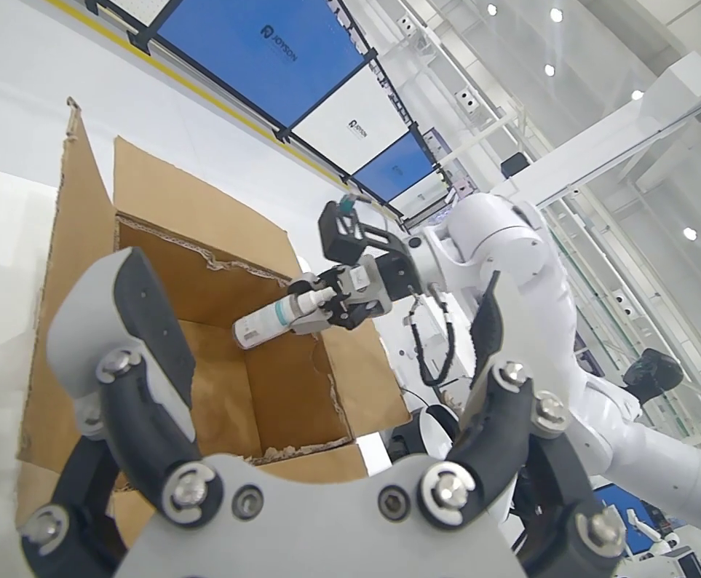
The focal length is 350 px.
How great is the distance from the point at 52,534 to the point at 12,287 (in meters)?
0.415

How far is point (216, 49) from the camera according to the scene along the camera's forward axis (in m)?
2.149

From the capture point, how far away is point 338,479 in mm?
395

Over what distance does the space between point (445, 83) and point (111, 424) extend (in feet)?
23.146

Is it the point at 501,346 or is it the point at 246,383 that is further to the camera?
the point at 246,383

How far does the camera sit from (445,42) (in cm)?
595.1

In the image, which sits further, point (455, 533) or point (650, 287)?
point (650, 287)

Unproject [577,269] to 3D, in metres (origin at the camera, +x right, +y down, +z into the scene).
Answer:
(4.119, -0.355, 6.577)

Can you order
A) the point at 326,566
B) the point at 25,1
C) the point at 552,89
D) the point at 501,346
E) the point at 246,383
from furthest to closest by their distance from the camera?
the point at 552,89 → the point at 25,1 → the point at 246,383 → the point at 501,346 → the point at 326,566

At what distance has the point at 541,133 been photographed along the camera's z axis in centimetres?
569.0

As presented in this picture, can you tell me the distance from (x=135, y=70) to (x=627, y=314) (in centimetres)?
753.8

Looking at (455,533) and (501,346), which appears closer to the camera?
(455,533)

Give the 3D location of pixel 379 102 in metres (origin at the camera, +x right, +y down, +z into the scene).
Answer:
(0.296, -1.844, 3.315)

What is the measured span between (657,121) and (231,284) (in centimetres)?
590.4

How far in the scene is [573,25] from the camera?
4794mm

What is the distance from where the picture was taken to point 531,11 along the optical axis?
497.7cm

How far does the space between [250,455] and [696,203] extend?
7.303m

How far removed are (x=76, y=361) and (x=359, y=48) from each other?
326.5 cm

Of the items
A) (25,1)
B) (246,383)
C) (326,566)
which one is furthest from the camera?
(25,1)

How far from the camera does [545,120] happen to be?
5.694m

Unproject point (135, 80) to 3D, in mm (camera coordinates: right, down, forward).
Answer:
(-1196, -1158, 1706)

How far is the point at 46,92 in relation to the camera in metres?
1.196

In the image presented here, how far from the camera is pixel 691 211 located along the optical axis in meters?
5.368
